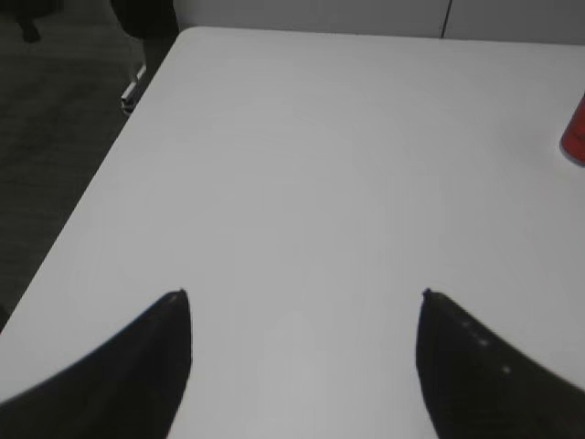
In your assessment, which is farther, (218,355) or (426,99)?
(426,99)

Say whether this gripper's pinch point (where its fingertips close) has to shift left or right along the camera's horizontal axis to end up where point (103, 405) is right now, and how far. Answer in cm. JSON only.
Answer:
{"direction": "left", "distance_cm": 3.3}

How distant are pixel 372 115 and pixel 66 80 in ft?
5.713

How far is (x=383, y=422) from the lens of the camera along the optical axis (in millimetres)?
325

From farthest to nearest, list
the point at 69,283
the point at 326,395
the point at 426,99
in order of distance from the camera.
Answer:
the point at 426,99
the point at 69,283
the point at 326,395

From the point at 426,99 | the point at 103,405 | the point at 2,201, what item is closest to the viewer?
the point at 103,405

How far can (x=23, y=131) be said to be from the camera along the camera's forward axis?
1.665 m

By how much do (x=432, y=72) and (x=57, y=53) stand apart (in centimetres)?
195.6

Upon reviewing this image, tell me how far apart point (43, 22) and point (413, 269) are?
8.102 ft

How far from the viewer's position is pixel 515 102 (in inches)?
22.57

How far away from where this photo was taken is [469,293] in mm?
393

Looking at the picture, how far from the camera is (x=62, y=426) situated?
6.3cm

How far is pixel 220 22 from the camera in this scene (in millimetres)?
689

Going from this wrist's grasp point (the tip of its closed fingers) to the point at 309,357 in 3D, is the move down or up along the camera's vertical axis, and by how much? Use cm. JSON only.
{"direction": "down", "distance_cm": 8.7}

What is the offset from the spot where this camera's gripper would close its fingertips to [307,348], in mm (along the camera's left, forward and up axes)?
(-8, 242, -82)

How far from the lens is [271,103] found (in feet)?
1.916

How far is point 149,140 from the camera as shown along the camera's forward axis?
0.540m

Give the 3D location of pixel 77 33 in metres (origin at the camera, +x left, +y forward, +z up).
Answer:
(1.034, 2.148, 0.823)

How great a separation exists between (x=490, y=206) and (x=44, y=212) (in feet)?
4.404

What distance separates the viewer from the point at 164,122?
0.564 m

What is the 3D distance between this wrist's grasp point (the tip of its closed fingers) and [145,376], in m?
0.044

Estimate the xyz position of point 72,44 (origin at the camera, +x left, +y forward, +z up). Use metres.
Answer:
(1.025, 2.084, 0.748)

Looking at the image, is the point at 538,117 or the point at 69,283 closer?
the point at 69,283

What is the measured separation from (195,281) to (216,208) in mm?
88

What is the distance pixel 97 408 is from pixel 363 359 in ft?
1.019

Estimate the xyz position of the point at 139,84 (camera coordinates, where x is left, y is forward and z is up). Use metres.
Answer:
(0.580, 1.680, 0.455)

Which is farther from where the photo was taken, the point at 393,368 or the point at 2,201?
the point at 2,201
